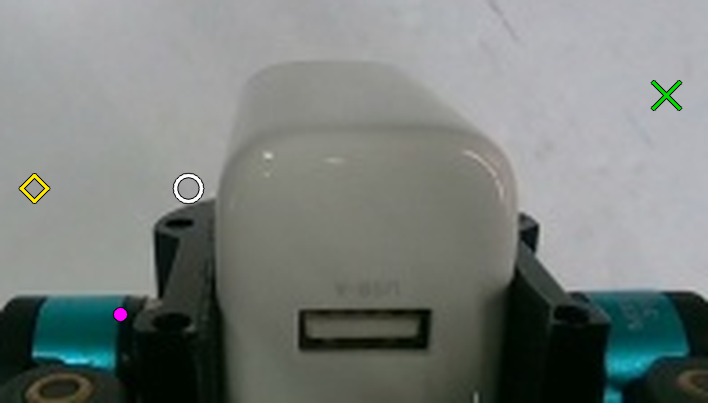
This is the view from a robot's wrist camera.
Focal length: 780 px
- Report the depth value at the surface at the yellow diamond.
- The surface at the yellow diamond appears at a camera distance of 20.1 cm.
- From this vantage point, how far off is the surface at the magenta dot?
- The distance between the lens and the surface at the magenta dot is 9.0 cm.
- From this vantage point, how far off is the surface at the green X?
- The surface at the green X is at a depth of 24.5 cm.
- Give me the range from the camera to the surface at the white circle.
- In this image, the depth of the surface at the white circle is roughly 21.0 cm.
